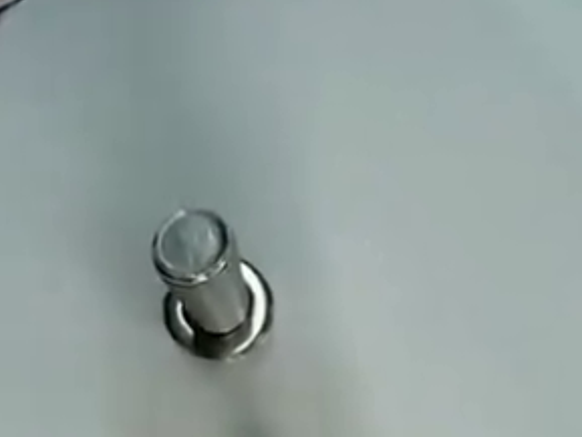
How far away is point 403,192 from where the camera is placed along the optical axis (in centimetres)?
17.9

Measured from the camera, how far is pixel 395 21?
0.237 metres

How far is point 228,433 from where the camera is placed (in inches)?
5.17

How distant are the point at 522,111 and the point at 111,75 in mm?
220

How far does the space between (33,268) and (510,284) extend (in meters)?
0.201

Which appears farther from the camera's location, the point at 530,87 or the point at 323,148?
the point at 530,87

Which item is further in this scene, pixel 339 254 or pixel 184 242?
pixel 339 254

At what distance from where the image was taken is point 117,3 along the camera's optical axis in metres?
0.244

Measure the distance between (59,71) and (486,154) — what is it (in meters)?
0.231

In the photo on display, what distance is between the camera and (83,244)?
0.163 metres

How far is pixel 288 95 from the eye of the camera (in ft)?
0.661

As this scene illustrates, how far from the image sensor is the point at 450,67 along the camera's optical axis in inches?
8.69

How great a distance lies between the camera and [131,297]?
153 millimetres

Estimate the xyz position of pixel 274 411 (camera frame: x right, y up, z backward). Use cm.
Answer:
(-0.5, -6.6, -13.6)

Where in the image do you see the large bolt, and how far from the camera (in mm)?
(202, 274), 90 mm

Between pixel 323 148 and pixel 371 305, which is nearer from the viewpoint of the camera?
pixel 371 305

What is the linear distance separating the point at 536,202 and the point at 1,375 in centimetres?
25.0

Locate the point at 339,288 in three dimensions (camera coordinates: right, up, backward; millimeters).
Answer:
(18, -26, -157)
